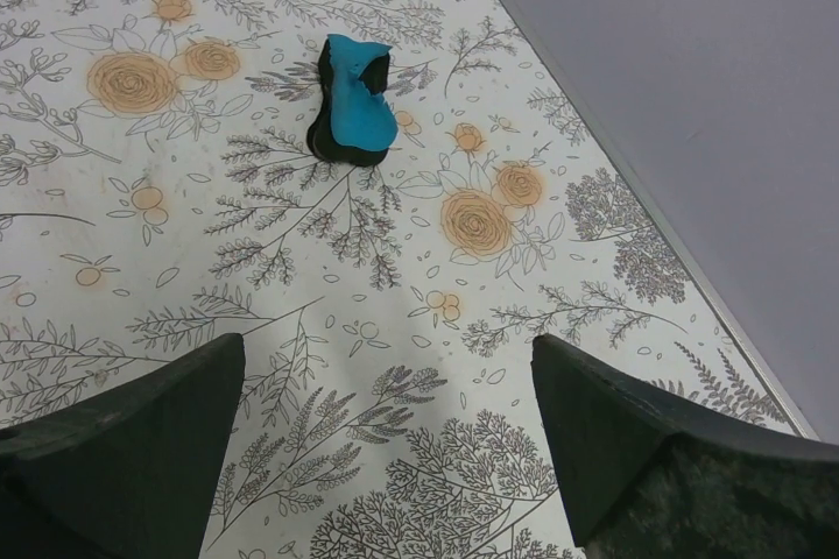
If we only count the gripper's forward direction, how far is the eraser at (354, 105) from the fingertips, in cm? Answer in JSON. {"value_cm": 13.6}
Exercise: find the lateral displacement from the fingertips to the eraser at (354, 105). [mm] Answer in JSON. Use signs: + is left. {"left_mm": 16}
